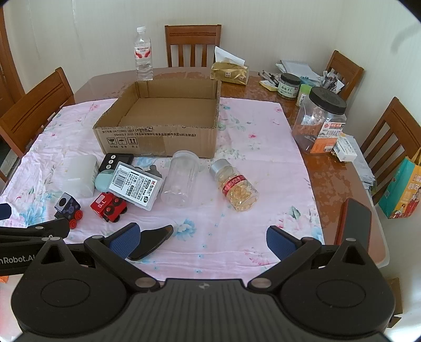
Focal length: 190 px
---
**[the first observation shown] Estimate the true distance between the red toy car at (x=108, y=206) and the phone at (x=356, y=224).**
45.7 centimeters

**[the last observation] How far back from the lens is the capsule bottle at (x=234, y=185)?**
30.7 centimeters

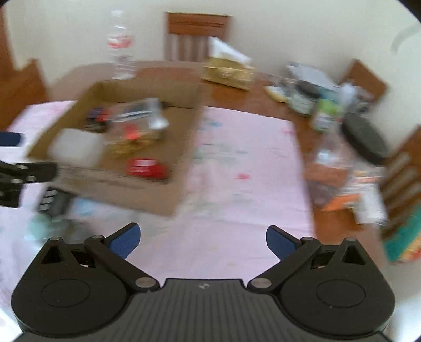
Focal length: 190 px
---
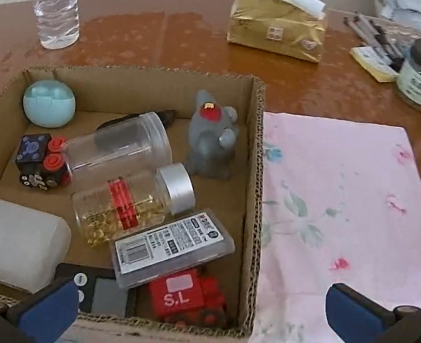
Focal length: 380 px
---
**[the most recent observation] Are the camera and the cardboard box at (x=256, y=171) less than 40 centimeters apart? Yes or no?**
Yes

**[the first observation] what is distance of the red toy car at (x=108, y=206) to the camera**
29.4 centimeters

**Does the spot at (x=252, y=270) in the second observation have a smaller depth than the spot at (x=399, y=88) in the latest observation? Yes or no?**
Yes

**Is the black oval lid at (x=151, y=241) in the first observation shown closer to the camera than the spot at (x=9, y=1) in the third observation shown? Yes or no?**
Yes

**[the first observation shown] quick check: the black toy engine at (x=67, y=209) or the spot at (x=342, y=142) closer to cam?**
The black toy engine at (x=67, y=209)

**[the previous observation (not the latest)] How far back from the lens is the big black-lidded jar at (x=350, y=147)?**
19.9 centimeters

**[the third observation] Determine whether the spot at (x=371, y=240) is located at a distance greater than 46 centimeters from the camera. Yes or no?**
No

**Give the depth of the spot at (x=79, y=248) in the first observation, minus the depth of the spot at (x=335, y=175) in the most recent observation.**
-30.8 centimeters

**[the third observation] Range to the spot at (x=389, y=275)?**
31.5 centimeters

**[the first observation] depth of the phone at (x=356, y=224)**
28.9 centimeters

